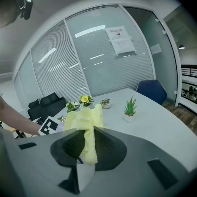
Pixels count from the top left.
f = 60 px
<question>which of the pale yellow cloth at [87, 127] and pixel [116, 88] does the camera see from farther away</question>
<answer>Pixel [116, 88]</answer>
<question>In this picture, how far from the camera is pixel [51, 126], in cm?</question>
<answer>14.2 cm</answer>
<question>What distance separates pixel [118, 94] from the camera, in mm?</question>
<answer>718 mm</answer>
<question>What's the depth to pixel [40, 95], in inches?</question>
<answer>38.9 in</answer>
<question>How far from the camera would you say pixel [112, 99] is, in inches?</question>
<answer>24.5 in</answer>
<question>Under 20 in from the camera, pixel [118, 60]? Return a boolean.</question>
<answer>False</answer>
